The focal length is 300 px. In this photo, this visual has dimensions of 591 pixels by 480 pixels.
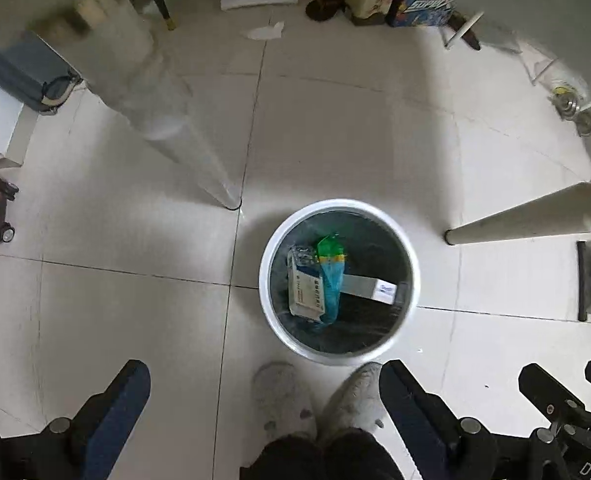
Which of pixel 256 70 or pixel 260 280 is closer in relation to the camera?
pixel 260 280

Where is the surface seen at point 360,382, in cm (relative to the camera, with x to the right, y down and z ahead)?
(16.2, 33.3, 64.4)

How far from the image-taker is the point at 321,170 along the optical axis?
0.730 m

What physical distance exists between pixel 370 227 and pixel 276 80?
538 millimetres

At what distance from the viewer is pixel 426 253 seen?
0.717m

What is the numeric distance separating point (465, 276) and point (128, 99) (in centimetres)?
81.3

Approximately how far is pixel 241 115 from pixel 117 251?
1.567 ft

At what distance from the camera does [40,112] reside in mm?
697

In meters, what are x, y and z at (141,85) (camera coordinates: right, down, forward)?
(-0.109, -0.121, 0.182)

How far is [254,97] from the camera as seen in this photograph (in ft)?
2.467

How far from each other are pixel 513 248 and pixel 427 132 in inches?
16.80

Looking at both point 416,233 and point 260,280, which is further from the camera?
point 416,233

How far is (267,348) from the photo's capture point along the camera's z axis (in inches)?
26.09

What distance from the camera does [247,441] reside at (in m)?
0.632

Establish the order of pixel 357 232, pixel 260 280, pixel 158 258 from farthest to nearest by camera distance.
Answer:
1. pixel 158 258
2. pixel 357 232
3. pixel 260 280

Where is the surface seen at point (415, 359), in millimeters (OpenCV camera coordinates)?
(316, 295, 682)

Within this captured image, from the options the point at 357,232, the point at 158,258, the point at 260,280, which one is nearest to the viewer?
the point at 260,280

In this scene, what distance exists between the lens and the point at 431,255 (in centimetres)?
71.7

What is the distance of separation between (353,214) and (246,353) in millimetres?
413

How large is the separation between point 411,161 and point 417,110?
0.592 feet

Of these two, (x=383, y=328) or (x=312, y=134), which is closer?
(x=383, y=328)

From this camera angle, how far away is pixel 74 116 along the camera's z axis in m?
0.719

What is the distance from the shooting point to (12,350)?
0.599 m
